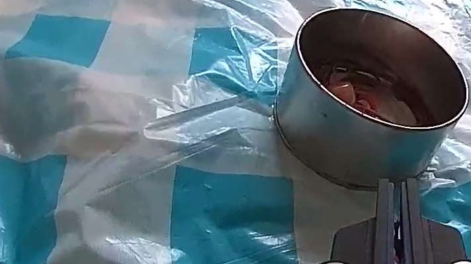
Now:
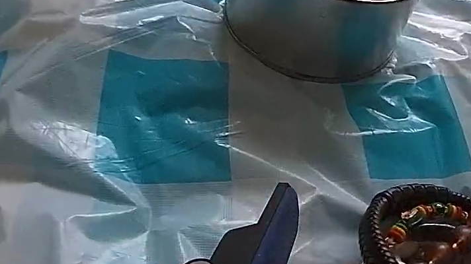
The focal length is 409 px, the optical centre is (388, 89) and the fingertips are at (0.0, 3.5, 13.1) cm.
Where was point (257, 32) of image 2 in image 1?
[312, 145]
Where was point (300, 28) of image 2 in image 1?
[354, 147]
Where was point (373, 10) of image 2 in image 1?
[422, 134]
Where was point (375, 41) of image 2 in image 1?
[421, 154]
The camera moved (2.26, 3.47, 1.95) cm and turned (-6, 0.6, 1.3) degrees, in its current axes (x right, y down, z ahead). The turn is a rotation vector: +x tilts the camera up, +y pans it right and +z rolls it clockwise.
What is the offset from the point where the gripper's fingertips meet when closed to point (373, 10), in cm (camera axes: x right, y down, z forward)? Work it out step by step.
Match in image 1: (422, 134)
Lens distortion: small
With the camera's turn undone = (422, 134) rotated by (6, -0.6, -1.3) degrees = (418, 90)
Parallax in y = 90 − 10 = 80 px
Pixels from centre = 90 − 89 = 1 px
Depth = (focal length × move down − pixels from centre × move ahead) ÷ parallax = (409 × 3.47 − 1 × 1.95) ÷ 80 = (1419.23 − 1.95) ÷ 80 = 1417.28 ÷ 80 = 17.7 cm
Right of the camera = (x − centre x) × depth ÷ focal length = (373 − 388) × 17.7 ÷ 409 = -0.6 cm
Down from the camera = (y − centre y) × depth ÷ focal length = (10 − 89) × 17.7 ÷ 409 = -3.4 cm
Offset = (right, down, depth) − fingertips = (-0.6, -3.4, 17.7) − (0.0, 3.5, 13.1) = (-0.6, -6.9, 4.6) cm
If I closed now, would that point be between the fingertips? no
